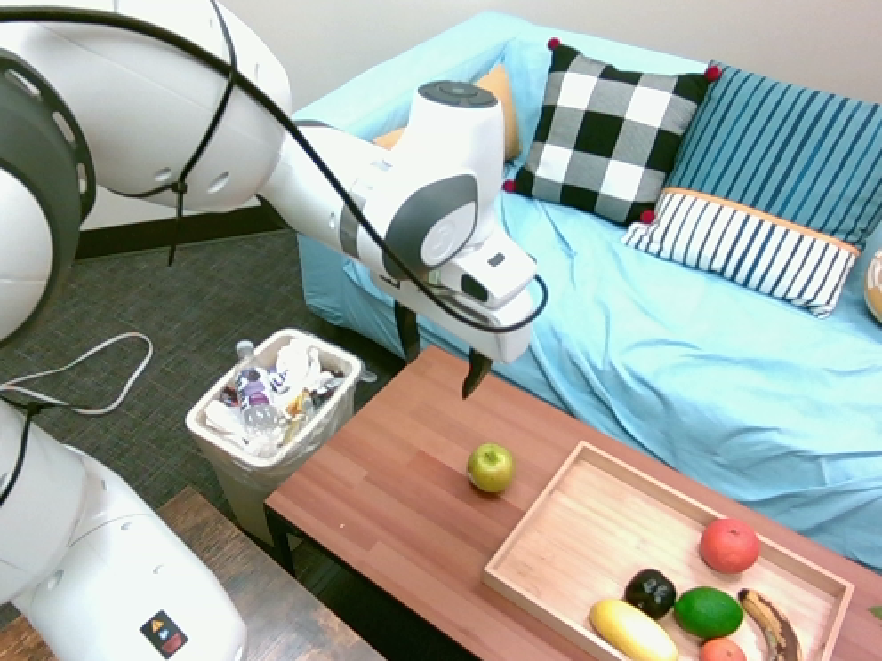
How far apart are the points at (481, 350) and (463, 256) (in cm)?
12.3
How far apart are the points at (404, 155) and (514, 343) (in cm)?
22.9
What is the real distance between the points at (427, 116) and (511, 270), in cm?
16.9
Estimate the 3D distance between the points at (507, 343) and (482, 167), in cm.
17.7
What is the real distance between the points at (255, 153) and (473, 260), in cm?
33.3
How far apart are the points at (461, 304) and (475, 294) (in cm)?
5.3
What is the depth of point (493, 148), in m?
0.599
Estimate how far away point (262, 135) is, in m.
0.368
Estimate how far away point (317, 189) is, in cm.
58.8
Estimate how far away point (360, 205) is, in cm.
56.5
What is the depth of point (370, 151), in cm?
58.3
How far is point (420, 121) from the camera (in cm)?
57.4
